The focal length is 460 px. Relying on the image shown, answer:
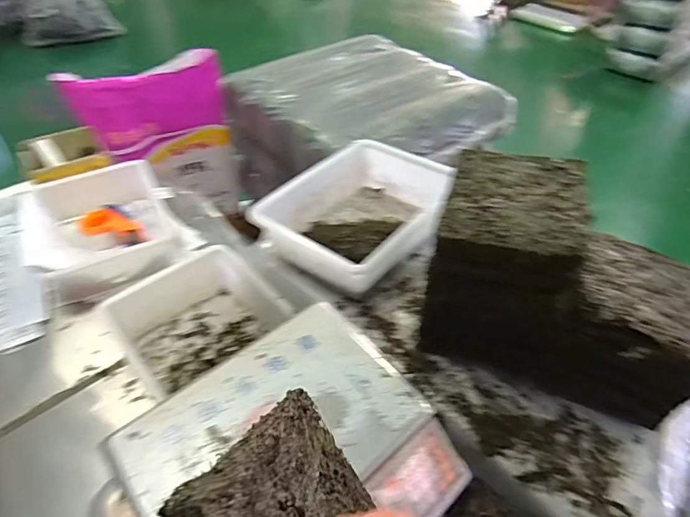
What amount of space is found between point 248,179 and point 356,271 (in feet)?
4.182

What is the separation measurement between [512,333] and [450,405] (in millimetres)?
143

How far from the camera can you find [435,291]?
0.664m

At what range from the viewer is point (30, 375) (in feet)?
2.951

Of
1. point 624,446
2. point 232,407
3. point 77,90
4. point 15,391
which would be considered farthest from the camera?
point 77,90

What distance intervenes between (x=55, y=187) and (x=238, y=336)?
0.633 meters

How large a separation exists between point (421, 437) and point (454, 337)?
19.8cm

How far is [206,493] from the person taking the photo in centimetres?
28.7

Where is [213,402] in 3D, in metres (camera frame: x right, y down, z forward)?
(-0.160, 0.176, 0.574)

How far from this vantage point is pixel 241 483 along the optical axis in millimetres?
315

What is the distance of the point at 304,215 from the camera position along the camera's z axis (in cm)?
95.6

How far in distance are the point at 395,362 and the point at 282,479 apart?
39.5 centimetres

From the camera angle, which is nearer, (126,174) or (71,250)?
(71,250)

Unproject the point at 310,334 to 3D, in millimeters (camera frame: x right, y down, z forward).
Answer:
(-47, 106, 648)

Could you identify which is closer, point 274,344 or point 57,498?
point 274,344

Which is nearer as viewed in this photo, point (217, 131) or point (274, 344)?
point (274, 344)

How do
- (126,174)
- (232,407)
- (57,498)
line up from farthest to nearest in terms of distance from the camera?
(126,174) → (57,498) → (232,407)

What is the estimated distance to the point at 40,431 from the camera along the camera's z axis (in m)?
0.814

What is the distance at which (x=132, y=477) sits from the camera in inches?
20.21

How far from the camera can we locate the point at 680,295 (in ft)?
1.990

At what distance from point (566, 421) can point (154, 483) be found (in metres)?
0.553

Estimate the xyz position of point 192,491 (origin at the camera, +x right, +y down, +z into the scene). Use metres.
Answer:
(-0.093, 0.143, 0.287)

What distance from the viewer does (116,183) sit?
121.4 cm
